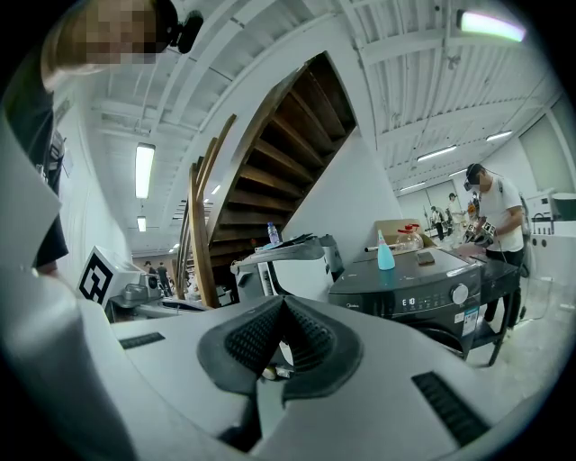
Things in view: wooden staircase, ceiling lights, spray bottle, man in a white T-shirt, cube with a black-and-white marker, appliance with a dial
What's the distance from my viewpoint to the washing machine at <405, 304>? In metres, please. Leave out the unit. 0.34
Give the depth of pixel <233, 258> relative to the camera. In metres, please. Leave out the unit. 2.02
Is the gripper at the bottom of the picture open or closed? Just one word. Closed
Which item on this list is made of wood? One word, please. Staircase
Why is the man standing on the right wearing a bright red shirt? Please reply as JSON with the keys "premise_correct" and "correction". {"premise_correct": false, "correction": "The man standing on the right is wearing a white shirt, not a bright red one."}
How far off is pixel <184, 222> from whoever took this picture? In metres, please. Leave out the unit. 1.83
